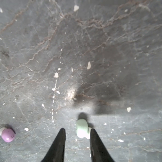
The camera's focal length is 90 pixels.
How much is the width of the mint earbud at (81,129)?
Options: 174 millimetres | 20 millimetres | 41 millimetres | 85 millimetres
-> 20 millimetres
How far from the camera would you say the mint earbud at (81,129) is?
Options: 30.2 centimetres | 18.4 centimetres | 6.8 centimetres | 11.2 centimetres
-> 11.2 centimetres
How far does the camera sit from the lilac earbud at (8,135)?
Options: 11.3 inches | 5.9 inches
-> 5.9 inches
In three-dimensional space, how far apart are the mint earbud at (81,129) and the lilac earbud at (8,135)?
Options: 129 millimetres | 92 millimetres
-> 129 millimetres
